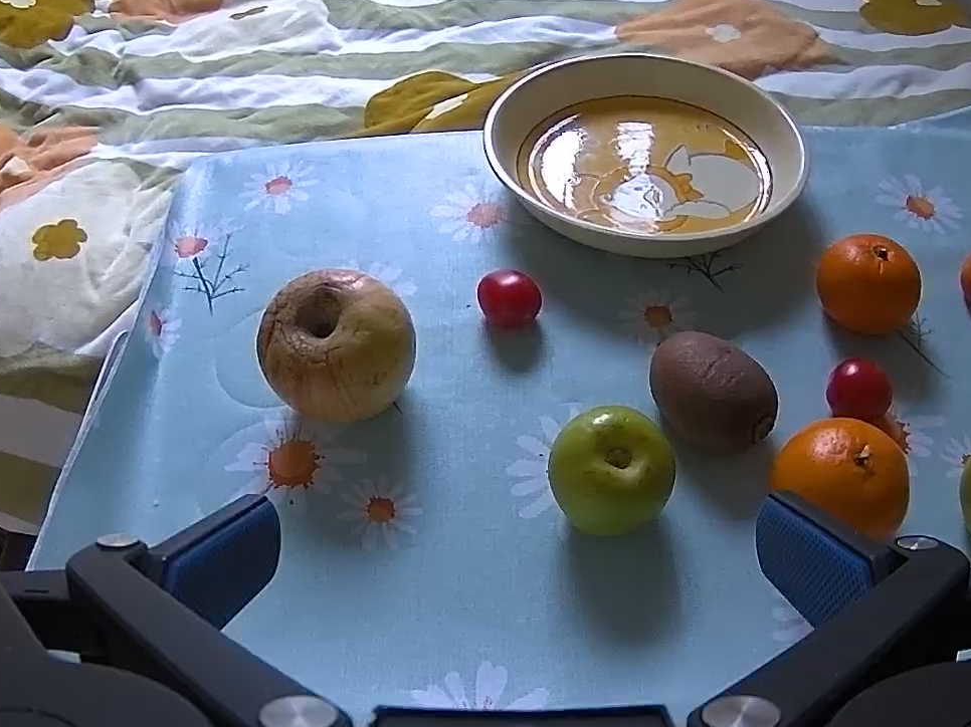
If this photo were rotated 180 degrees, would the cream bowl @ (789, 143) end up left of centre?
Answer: Yes.
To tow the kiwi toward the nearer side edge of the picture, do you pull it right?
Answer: Yes.
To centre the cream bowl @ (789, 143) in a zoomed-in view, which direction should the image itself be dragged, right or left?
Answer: Left.
